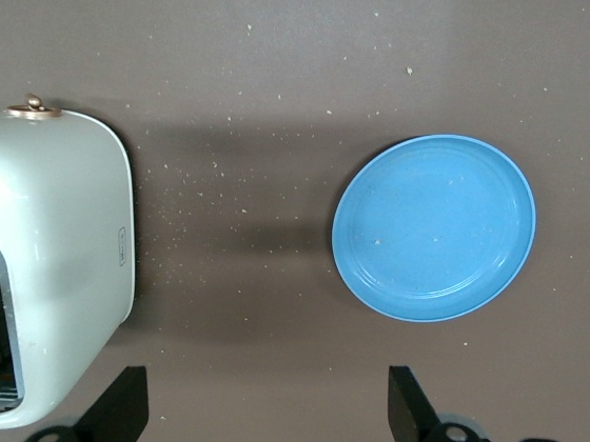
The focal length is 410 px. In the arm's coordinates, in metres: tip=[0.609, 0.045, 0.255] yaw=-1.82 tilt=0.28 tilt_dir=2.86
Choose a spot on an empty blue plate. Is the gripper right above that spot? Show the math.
Empty blue plate: at (435, 226)
Where the gripper would land: (287, 187)
Error right in the picture ≈ 0.151 m
Error up in the picture ≈ -0.041 m
Picture right, in the arm's axes = (cos(yaw), sin(yaw)) = (cos(-1.82), sin(-1.82)) = (-0.247, -0.969)
Picture up, in the arm's axes = (-sin(yaw), cos(yaw)) = (0.969, -0.247)
Move = error right · picture right + error up · picture up = 0.151 · (-0.247, -0.969) + (-0.041) · (0.969, -0.247) = (-0.077, -0.136) m
New position = tip + move = (0.609, 0.045) + (-0.077, -0.136) = (0.532, -0.091) m
Distance to move = √((-0.077)² + (-0.136)²) = 0.156 m
Lined up (within 0.02 m)? 0.156 ≥ 0.02, so no
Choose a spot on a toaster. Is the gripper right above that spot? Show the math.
Toaster: at (50, 237)
Where the gripper would land: (287, 187)
Error right in the picture ≈ -0.154 m
Error up in the picture ≈ 0.012 m, ignoring height (the point only appears below the landing spot because of the viewpoint)
Picture right, in the arm's axes = (cos(yaw), sin(yaw)) = (cos(-1.82), sin(-1.82)) = (-0.247, -0.969)
Picture up, in the arm's axes = (-sin(yaw), cos(yaw)) = (0.969, -0.247)
Move = error right · picture right + error up · picture up = -0.154 · (-0.247, -0.969) + 0.012 · (0.969, -0.247) = (0.050, 0.146) m
New position = tip + move = (0.609, 0.045) + (0.050, 0.146) = (0.659, 0.191) m
Distance to move = √(0.050² + 0.146²) = 0.154 m
Lined up (within 0.02 m)? 0.154 ≥ 0.02, so no
